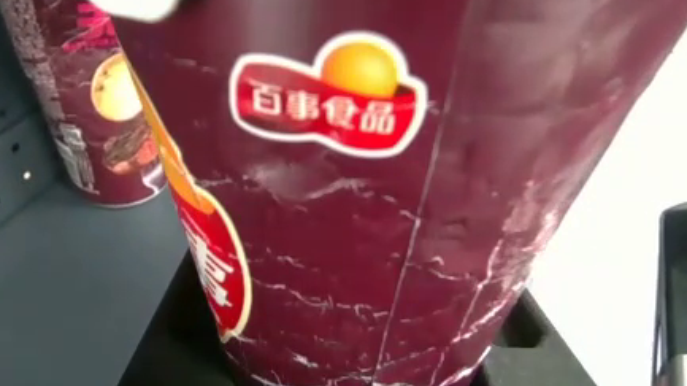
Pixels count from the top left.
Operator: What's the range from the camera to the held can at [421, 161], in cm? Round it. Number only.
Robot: 4
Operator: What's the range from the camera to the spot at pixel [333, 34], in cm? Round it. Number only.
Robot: 4
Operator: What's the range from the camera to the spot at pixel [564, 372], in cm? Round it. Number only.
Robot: 8
